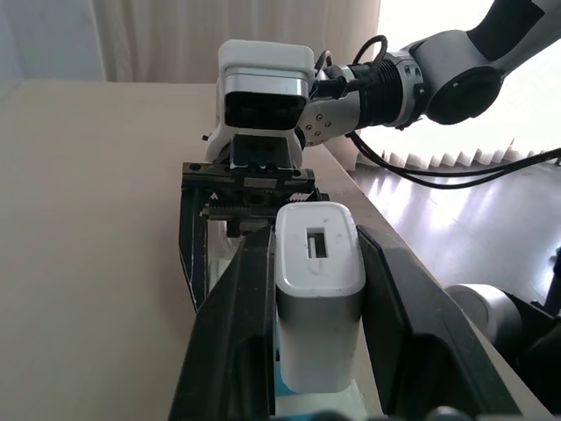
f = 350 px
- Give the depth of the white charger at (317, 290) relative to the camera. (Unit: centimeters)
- 8.0 cm
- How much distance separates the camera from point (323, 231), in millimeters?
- 97 mm
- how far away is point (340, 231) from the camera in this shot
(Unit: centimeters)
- 9.6 cm
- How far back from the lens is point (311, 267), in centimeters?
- 8.6 cm
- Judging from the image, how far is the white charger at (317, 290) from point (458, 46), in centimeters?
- 30.3 cm
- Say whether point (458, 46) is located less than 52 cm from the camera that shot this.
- yes
